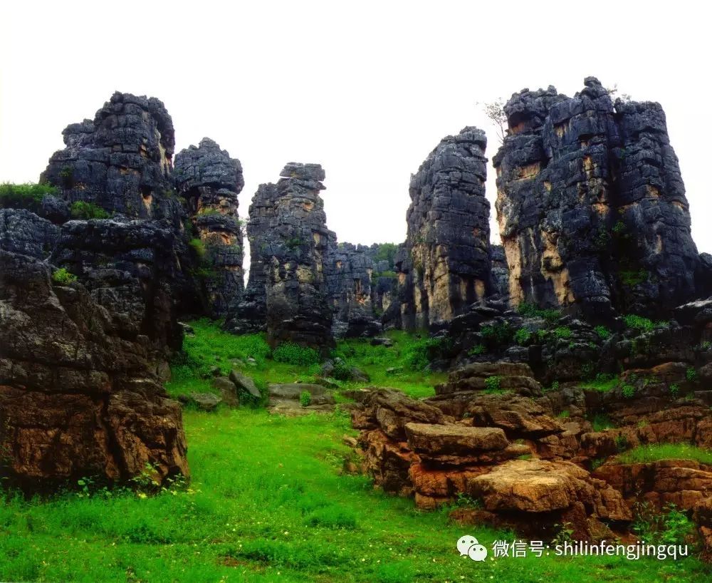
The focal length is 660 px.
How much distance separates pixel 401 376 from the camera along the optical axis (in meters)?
35.4

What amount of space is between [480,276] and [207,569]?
1540 inches

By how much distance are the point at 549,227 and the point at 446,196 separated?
29.3 feet

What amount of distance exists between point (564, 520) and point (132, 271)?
68.9ft

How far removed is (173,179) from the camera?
48.1 meters

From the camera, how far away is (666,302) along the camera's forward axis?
3550cm

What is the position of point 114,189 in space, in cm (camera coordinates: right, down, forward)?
(-1495, -634, 4106)

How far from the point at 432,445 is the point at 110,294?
50.3 feet

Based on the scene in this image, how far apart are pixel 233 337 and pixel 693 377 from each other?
26.2m

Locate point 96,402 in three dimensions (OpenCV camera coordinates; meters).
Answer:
(-4.98, 2.12, 12.70)

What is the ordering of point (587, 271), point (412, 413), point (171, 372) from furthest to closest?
point (587, 271), point (171, 372), point (412, 413)

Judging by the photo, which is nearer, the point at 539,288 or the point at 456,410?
the point at 456,410

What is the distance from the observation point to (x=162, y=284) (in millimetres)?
28203

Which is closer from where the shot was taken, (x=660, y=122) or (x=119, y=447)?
(x=119, y=447)

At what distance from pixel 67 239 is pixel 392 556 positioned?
22776mm

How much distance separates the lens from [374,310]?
224ft

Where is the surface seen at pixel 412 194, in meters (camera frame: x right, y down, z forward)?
(4.40, -7.56, 51.50)

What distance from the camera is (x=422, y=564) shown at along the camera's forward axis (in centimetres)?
959

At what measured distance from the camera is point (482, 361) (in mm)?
34000

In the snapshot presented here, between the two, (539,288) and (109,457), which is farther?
(539,288)

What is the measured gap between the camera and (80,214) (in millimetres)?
38188

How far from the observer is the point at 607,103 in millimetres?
39844

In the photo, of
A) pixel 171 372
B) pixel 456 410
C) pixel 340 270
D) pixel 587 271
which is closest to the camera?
pixel 456 410
